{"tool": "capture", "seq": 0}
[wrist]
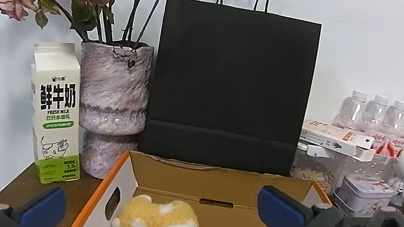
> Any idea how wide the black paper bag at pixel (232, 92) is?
25.0 cm
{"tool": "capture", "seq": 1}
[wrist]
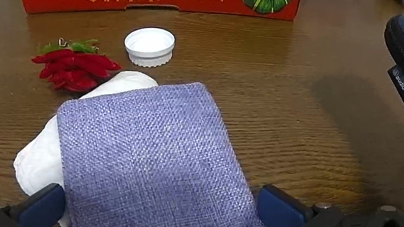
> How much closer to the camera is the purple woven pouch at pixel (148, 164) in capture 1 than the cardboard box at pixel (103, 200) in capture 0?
21.6 cm
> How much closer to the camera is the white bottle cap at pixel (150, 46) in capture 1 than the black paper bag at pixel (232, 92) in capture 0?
22.5 cm
